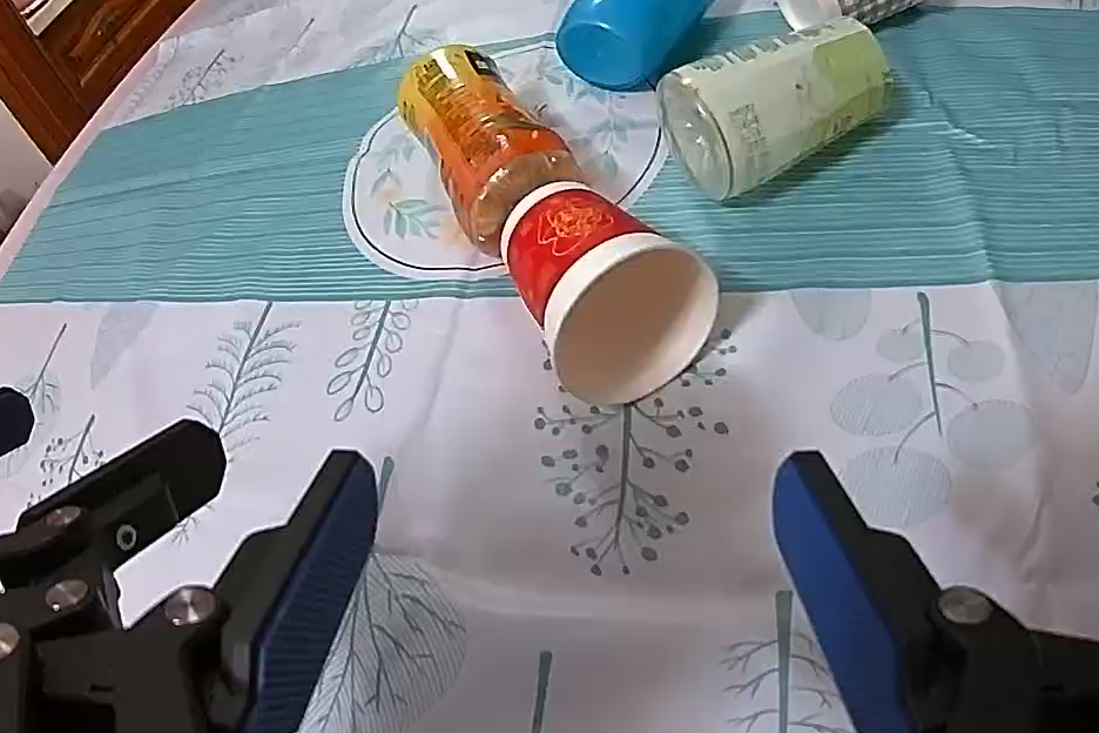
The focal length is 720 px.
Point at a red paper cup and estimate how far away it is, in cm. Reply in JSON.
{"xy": [620, 303], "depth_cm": 26.4}
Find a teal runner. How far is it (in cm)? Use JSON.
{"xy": [1038, 145], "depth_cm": 31.6}
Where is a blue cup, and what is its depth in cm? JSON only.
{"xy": [620, 33], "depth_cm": 38.5}
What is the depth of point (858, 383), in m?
0.268
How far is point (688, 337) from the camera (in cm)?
29.0
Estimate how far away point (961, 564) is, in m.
0.211
